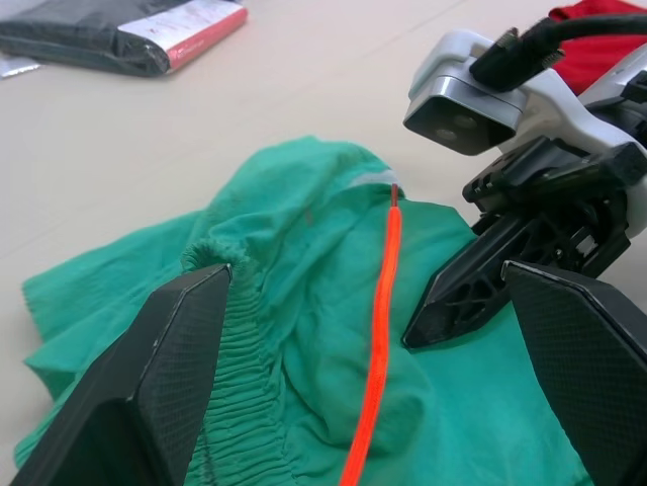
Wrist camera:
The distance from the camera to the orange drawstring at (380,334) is 15.4 cm.
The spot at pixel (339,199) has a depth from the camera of 19.7 cm.
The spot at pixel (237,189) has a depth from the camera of 18.9 cm.
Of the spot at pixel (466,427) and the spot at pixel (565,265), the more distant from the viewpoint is the spot at pixel (565,265).
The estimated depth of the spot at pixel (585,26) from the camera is 12.5 cm.
